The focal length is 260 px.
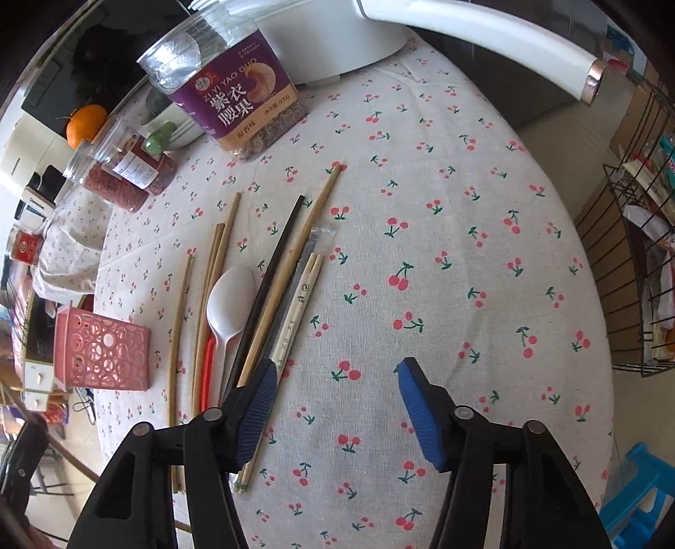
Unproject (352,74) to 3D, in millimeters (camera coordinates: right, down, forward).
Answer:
(15, -255, 217)

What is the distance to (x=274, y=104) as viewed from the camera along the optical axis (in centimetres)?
18.7

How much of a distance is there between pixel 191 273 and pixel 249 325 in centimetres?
9.3

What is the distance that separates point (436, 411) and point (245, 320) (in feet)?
0.465

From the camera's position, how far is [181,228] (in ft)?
0.769

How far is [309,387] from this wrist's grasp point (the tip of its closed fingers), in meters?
0.038

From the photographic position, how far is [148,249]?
9.81 inches

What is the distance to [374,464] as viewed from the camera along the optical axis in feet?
0.429

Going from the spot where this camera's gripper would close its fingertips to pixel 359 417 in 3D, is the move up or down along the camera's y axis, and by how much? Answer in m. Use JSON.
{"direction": "down", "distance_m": 0.035}

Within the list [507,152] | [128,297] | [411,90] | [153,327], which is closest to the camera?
[507,152]

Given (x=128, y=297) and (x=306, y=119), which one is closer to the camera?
(x=306, y=119)

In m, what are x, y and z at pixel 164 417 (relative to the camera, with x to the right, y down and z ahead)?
(-0.167, 0.115, 0.188)

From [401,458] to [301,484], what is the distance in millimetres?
70

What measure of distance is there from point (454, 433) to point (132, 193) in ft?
1.405

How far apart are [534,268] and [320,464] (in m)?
0.181

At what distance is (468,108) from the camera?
0.544ft

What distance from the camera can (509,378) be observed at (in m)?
0.119

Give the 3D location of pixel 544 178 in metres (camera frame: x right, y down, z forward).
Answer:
(0.156, -0.090, 0.136)

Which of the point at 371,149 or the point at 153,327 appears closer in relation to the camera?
the point at 371,149

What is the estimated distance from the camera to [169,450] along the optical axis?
0.060 m

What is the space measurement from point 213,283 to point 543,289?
238 millimetres

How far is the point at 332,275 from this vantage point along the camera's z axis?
0.555 feet

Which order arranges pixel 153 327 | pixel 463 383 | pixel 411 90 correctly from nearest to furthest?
pixel 463 383
pixel 411 90
pixel 153 327

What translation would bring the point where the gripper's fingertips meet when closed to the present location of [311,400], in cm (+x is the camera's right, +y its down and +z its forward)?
(-1.9, 2.8, 2.4)

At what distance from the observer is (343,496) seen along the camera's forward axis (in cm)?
13.0

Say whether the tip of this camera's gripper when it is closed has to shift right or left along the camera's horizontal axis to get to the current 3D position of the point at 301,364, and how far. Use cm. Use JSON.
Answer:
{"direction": "left", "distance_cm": 2.5}

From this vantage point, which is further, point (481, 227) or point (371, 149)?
point (371, 149)
